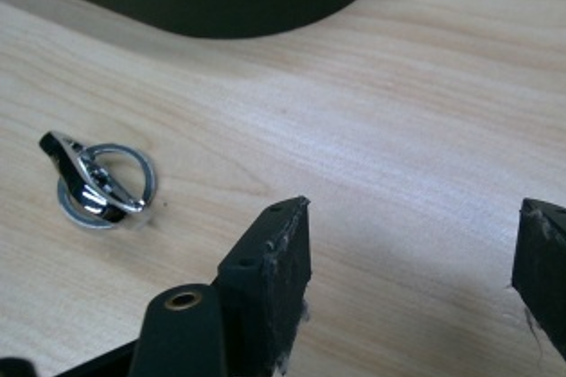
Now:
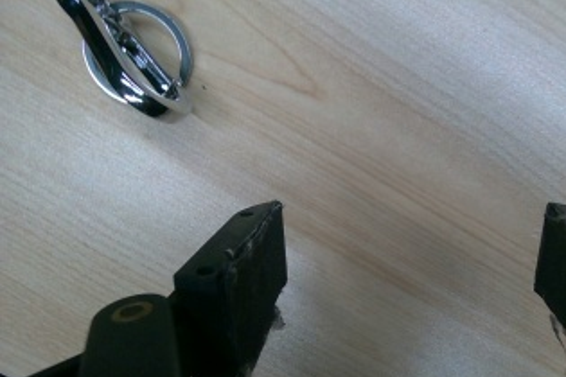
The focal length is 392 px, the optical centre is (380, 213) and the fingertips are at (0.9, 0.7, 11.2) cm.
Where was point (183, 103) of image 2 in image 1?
[144, 214]
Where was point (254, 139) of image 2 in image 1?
[211, 241]
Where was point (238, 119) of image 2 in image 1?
[195, 226]
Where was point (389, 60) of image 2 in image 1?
[330, 156]
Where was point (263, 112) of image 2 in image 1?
[219, 216]
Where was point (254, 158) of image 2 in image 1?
[211, 260]
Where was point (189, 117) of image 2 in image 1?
[150, 231]
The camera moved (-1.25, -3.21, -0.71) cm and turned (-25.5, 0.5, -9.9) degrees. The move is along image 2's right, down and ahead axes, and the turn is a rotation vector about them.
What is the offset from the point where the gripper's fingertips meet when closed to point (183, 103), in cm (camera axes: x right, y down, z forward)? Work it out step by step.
Match in image 1: (144, 214)
Lens distortion: small
Without the rotation = (144, 214) rotated by (25.5, -0.5, 9.9) degrees = (128, -22)
Disparity in y = -22 - 103 = -125 px
Pixels from centre = -22 - 213 = -235 px
Depth = (focal length * move down - pixels from centre * move ahead) / disparity = (392 * (-3.21) - (-235) * (-0.71)) / (-125) = (-1258.32 - 166.85) / (-125) = -1425.17 / (-125) = 11.4 cm
Right of the camera = (x - centre x) * depth / focal length = (183 - 380) * 11.4 / 392 = -5.7 cm
Down from the camera = (y - centre y) * depth / focal length = (103 - 213) * 11.4 / 392 = -3.2 cm
Offset = (right, down, depth) - fingertips = (-5.7, -3.2, 11.4) - (0.9, 0.7, 11.2) = (-6.6, -3.9, 0.2) cm
Between the fingers? no
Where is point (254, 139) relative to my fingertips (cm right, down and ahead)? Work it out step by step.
Match in image 1: (211, 241)
Lens distortion: small
Without the rotation = (211, 241) rotated by (25.5, -0.5, 9.9) degrees = (205, 26)
Disparity in y = 26 - 139 = -113 px
Pixels from centre = 26 - 213 = -187 px
Depth = (focal length * move down - pixels from centre * move ahead) / disparity = (392 * (-3.21) - (-187) * (-0.71)) / (-113) = (-1258.32 - 132.77) / (-113) = -1391.09 / (-113) = 12.3 cm
Right of the camera = (x - centre x) * depth / focal length = (254 - 380) * 12.3 / 392 = -4.0 cm
Down from the camera = (y - centre y) * depth / focal length = (139 - 213) * 12.3 / 392 = -2.3 cm
Offset = (right, down, depth) - fingertips = (-4.0, -2.3, 12.3) - (0.9, 0.7, 11.2) = (-4.9, -3.0, 1.1) cm
Between the fingers? no
